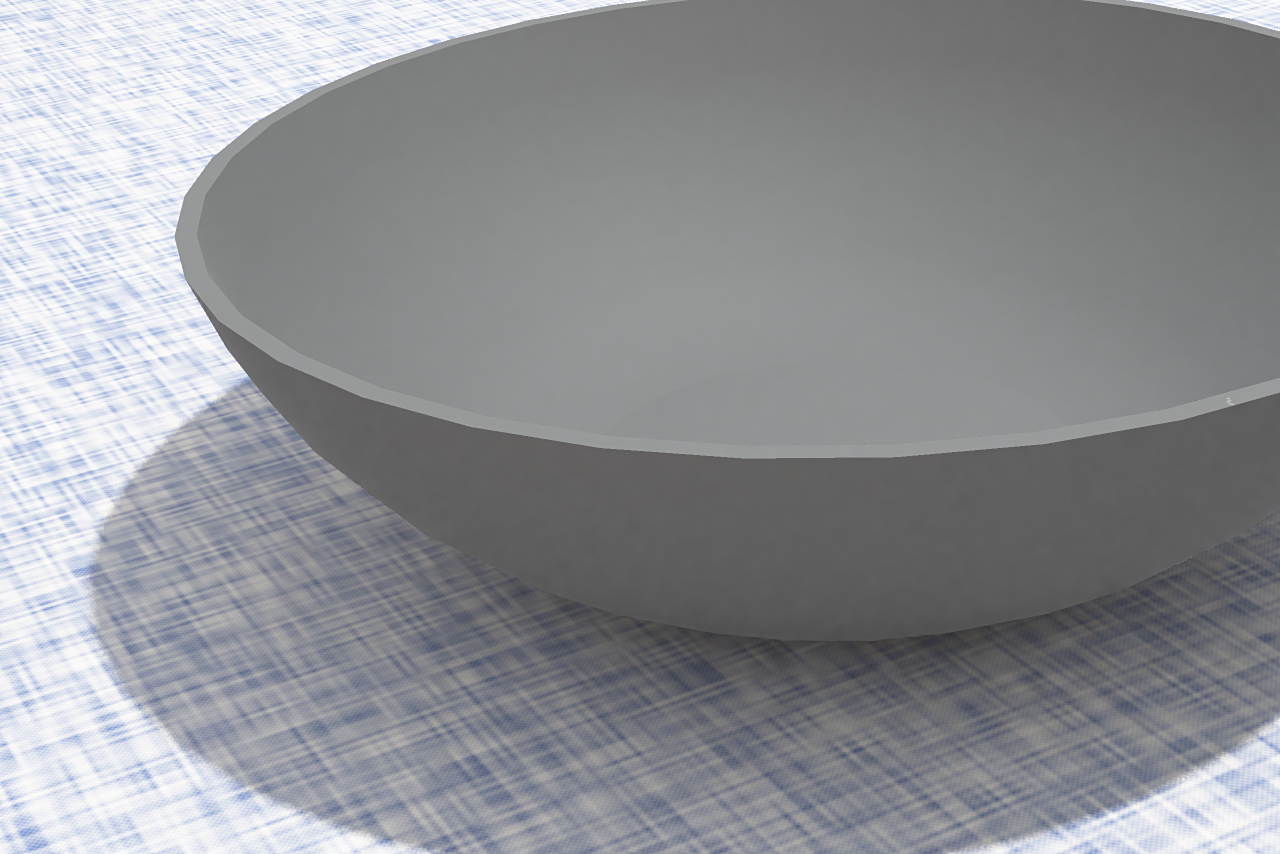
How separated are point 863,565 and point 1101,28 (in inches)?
6.41

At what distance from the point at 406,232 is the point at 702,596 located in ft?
0.402

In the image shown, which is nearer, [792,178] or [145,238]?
[792,178]

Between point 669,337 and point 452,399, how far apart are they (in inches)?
1.84

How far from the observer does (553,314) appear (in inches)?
15.11

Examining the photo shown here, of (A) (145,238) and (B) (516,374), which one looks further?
(A) (145,238)

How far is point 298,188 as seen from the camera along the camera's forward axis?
35.8 cm

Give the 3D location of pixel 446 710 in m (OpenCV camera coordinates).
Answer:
(-0.025, 0.037, 0.302)

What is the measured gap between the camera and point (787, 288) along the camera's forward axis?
1.300ft

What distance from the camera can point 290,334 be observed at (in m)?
0.335

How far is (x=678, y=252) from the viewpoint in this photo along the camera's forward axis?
0.398 meters

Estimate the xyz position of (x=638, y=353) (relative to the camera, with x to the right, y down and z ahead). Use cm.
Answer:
(0.0, -1.2, 38.5)

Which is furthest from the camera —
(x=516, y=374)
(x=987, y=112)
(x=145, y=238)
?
(x=145, y=238)

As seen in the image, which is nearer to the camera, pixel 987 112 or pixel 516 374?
pixel 516 374

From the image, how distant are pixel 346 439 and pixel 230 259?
0.196 feet

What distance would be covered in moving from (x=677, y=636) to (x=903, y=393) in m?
0.074

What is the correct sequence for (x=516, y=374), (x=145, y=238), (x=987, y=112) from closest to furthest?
(x=516, y=374) < (x=987, y=112) < (x=145, y=238)

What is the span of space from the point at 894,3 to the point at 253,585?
15.6 centimetres

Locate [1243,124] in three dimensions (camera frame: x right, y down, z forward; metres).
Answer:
(0.097, -0.048, 0.372)

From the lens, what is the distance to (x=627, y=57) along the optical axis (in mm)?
404

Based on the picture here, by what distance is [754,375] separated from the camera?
0.379 m

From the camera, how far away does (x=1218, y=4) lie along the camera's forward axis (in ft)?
1.855

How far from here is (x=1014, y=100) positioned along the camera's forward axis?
0.399 meters
